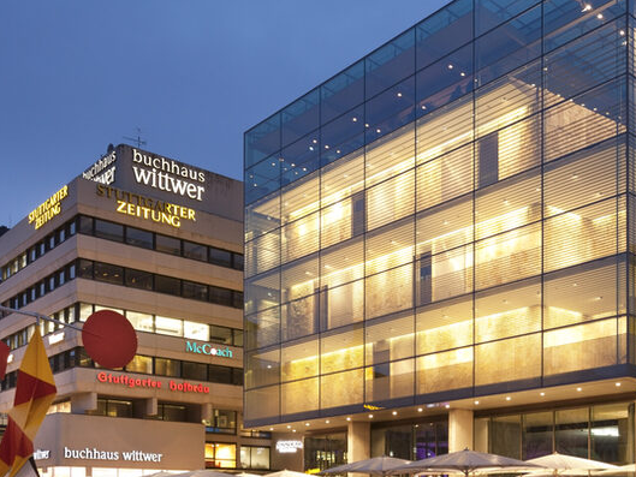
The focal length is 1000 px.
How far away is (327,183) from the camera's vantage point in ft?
165

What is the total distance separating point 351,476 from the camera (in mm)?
49309

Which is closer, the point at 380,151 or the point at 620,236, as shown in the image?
the point at 620,236

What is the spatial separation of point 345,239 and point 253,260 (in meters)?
9.03

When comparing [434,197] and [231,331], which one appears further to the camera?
[231,331]

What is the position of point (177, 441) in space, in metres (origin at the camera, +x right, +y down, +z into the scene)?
(-10.25, 14.87, 74.66)

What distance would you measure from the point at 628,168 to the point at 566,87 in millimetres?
4717

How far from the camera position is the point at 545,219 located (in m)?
38.0

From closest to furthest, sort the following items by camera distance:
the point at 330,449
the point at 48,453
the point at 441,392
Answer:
the point at 441,392 < the point at 330,449 < the point at 48,453

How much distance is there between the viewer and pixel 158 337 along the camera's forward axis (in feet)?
243

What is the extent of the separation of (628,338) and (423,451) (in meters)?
15.2

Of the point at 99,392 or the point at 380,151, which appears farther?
the point at 99,392

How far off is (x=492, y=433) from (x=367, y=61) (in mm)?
18597

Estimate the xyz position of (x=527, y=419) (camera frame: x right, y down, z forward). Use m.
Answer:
(8.85, 7.69, 42.05)

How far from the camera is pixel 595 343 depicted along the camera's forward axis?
35619mm

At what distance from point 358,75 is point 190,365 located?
3450 centimetres

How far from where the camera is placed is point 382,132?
1852 inches

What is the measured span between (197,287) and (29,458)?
47.7 metres

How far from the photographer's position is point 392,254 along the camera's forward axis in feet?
149

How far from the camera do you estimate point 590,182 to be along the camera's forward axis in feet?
120

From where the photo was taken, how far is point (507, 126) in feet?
133

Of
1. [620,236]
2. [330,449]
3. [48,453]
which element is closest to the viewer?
[620,236]

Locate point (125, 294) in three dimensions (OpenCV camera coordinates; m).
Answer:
(-13.80, 4.05, 73.36)
